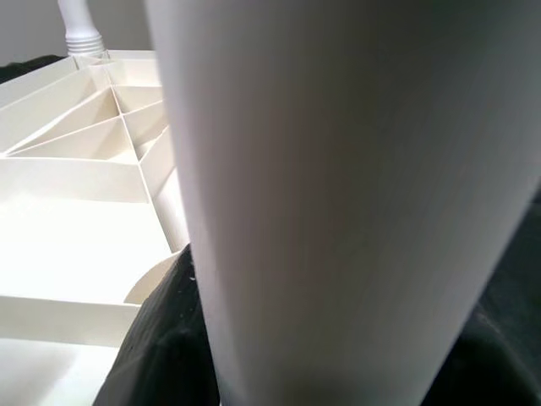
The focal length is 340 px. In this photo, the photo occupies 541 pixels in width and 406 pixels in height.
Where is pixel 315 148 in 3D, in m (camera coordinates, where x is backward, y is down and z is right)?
(-0.047, -0.007, 0.006)

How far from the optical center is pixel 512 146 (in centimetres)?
4.7

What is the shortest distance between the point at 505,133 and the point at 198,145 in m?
0.044

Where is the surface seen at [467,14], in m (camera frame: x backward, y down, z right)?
(-0.040, -0.022, 0.023)

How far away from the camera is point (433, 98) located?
44 millimetres

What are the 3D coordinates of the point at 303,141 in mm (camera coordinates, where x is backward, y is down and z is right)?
(-47, -8, 5)

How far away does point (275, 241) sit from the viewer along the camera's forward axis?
5.6cm

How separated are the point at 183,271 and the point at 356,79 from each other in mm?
49

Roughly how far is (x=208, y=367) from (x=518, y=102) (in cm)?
6.4

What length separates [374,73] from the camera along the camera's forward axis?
4.3 centimetres

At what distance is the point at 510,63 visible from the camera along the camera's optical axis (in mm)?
42

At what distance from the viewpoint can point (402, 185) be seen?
0.049m

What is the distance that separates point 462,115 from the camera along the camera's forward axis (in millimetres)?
45

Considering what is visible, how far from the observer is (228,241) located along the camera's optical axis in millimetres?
58

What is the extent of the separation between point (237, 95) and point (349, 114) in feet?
0.050

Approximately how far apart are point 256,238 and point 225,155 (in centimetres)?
1.5

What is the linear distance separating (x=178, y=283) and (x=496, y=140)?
2.28 inches

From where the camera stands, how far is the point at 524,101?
44mm
